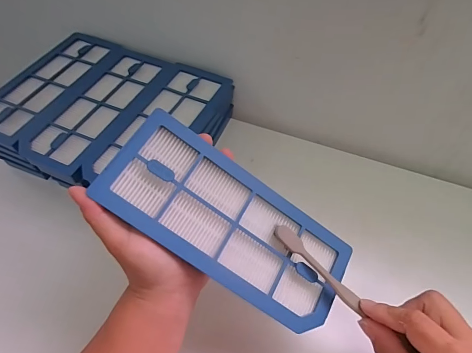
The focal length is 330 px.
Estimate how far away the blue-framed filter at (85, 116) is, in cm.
40.2
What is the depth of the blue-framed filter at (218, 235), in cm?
26.0
